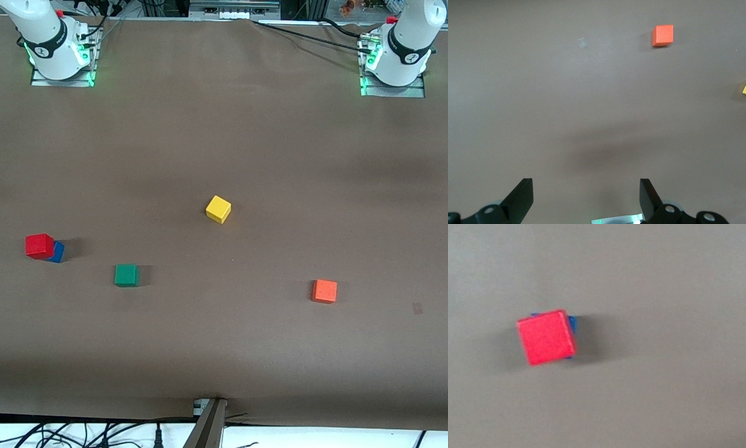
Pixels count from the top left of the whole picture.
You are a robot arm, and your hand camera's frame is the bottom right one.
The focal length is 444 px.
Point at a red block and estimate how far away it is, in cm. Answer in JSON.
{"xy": [547, 336], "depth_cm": 46.8}
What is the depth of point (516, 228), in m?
0.527
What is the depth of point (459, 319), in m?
0.544
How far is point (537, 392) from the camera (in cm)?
56.4
